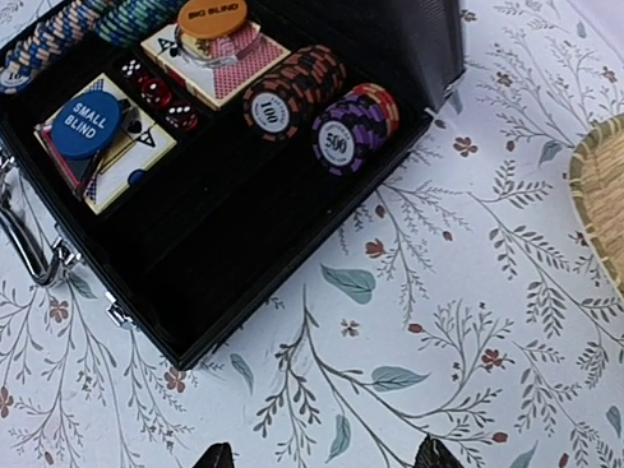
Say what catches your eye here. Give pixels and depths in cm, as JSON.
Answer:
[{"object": "metal handle", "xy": [18, 223], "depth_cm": 25.4}, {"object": "case", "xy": [209, 262], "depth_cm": 24.2}, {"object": "orange disc", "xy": [213, 8], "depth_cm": 27.2}, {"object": "blue disc", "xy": [86, 124], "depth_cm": 23.6}]

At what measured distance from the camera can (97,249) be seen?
215mm

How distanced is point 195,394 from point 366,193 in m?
0.152

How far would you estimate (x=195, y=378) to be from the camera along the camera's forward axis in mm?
227

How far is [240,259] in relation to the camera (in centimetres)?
24.1

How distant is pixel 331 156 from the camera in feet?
0.834

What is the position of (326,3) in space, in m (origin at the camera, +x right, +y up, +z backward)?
(0.009, 0.154, -0.262)

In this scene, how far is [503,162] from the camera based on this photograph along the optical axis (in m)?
0.280

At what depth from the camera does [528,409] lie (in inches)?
8.80

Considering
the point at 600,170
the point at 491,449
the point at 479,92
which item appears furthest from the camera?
the point at 479,92

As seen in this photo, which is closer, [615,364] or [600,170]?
[615,364]

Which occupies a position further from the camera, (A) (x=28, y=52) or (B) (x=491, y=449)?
(A) (x=28, y=52)

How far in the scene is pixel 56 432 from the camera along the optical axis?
21.1 cm

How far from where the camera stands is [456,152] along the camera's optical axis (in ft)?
0.922

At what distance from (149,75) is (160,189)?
92 millimetres

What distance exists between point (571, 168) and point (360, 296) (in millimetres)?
157

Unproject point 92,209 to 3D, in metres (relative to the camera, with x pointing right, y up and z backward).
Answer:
(-0.128, 0.014, -0.232)

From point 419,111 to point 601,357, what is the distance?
200 mm
